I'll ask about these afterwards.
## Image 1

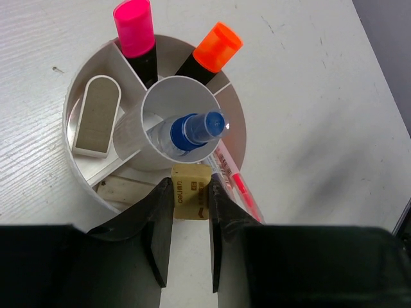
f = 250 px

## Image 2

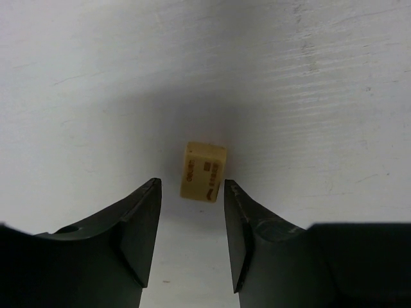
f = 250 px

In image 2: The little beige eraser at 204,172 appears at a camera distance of 13 centimetres.
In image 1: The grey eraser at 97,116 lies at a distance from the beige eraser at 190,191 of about 11 centimetres.
